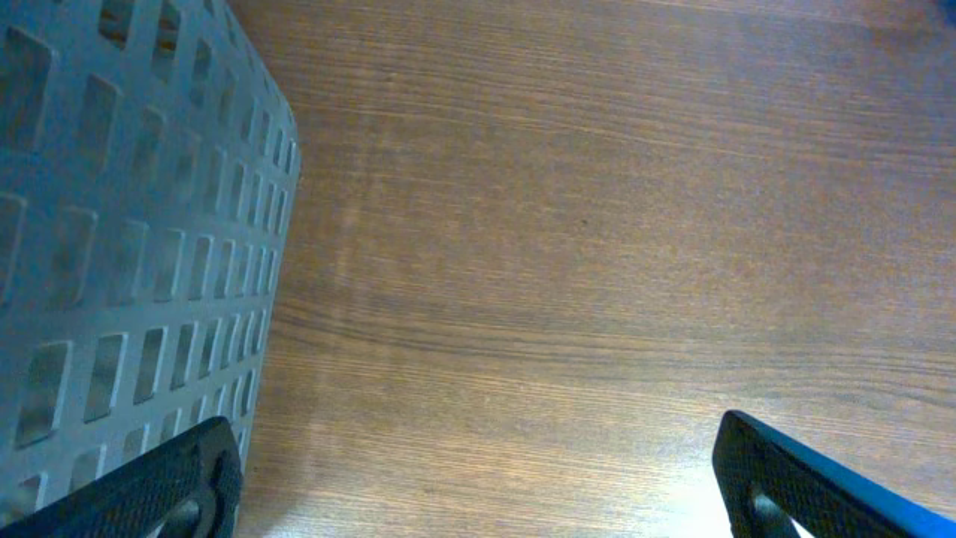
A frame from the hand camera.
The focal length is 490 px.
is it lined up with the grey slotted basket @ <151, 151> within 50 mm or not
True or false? false
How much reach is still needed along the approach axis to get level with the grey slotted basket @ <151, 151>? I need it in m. 0.108 m
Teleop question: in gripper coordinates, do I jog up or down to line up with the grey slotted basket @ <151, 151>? up
